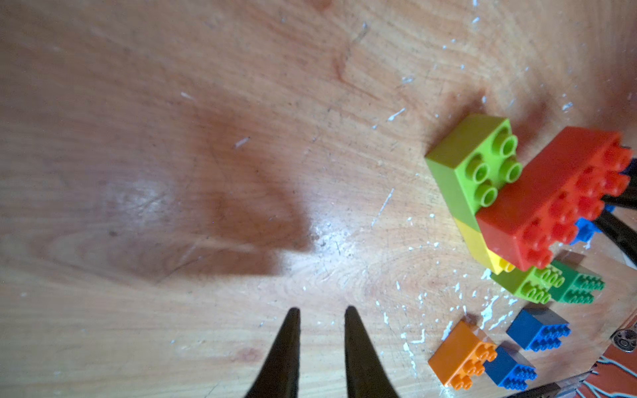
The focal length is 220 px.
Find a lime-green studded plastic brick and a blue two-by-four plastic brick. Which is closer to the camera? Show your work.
Lime-green studded plastic brick: pixel (472, 162), depth ≈ 10.0 cm
Blue two-by-four plastic brick: pixel (538, 328), depth ≈ 21.6 cm
Compare the depths: 10.0 < 21.6
Answer: lime-green studded plastic brick
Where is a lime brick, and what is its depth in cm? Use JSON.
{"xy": [529, 284], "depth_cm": 16.6}
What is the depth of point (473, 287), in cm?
18.1
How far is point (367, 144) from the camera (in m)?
0.101
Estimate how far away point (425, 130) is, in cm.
10.9
